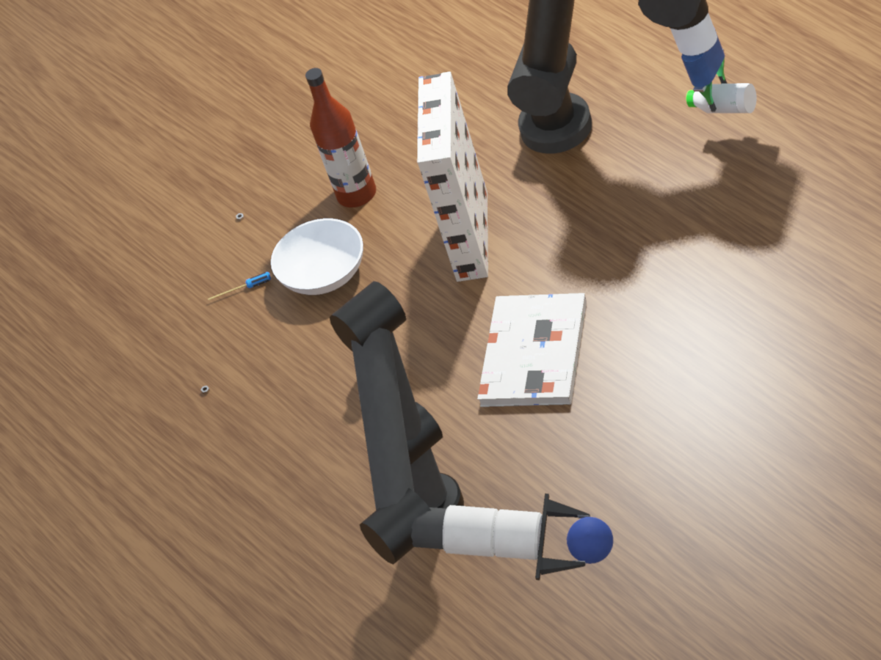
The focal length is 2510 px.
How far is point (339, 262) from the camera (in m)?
4.477
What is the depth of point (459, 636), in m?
3.885
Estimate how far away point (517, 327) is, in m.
4.255
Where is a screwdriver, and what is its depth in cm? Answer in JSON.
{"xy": [251, 282], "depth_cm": 448.0}
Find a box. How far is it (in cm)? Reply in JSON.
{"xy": [452, 176], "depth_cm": 419.2}
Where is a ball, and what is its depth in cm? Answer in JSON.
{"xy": [589, 540], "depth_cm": 353.6}
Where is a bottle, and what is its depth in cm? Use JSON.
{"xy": [339, 145], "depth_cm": 445.3}
